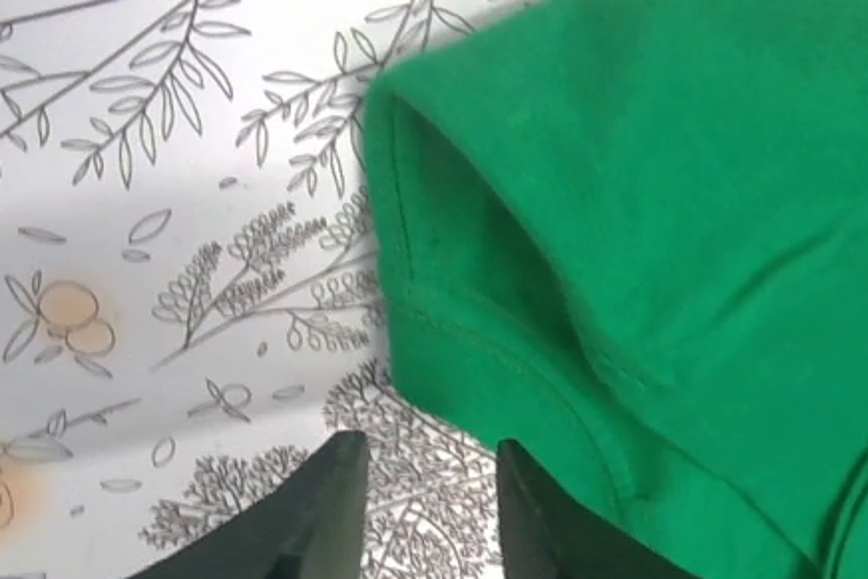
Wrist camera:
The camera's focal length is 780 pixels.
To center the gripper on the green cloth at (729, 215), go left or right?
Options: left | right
right
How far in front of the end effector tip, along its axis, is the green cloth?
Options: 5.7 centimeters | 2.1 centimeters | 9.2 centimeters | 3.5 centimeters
3.5 centimeters
